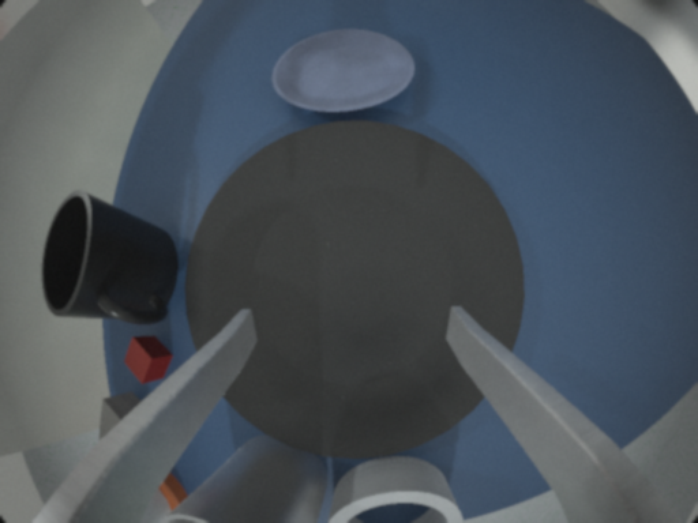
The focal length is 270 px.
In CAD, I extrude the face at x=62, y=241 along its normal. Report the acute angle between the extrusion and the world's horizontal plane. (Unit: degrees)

0 degrees

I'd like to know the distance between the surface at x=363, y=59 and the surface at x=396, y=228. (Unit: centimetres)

20 cm

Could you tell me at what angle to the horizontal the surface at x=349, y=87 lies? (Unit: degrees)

0 degrees

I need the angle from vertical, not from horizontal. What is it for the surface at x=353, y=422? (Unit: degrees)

75 degrees

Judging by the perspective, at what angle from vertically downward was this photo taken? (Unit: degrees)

11 degrees

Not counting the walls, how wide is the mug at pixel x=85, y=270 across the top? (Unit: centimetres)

9 cm

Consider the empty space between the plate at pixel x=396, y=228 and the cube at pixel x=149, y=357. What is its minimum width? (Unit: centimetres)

4 cm

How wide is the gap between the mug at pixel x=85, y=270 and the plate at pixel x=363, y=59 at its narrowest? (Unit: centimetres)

17 cm

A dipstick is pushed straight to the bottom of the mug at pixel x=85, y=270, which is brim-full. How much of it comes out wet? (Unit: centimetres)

9 cm

